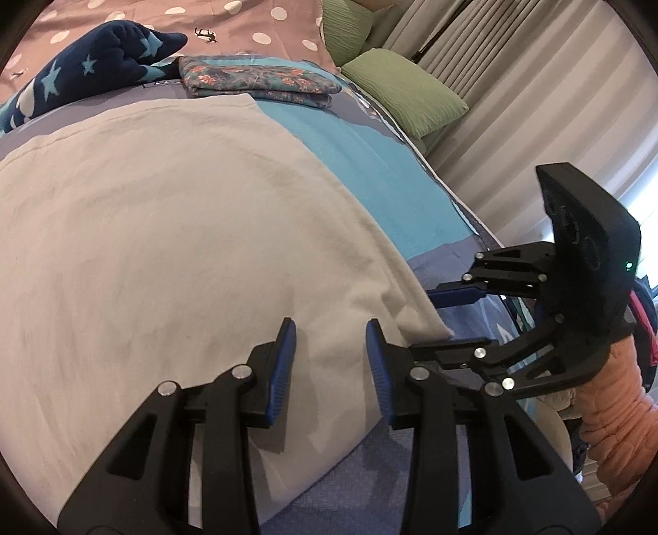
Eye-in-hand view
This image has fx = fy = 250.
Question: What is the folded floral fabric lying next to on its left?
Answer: Navy fabric with stars

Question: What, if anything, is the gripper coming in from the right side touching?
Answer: It appears to be gripping or touching the edge of the cream cloth.

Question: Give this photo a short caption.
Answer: Two grippers working with cloth on a bed

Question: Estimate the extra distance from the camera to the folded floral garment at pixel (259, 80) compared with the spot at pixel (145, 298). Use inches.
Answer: 5.6 inches

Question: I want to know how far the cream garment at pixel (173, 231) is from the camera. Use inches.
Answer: 4.6 inches

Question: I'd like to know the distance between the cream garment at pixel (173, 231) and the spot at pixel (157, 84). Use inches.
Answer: 9.8 inches

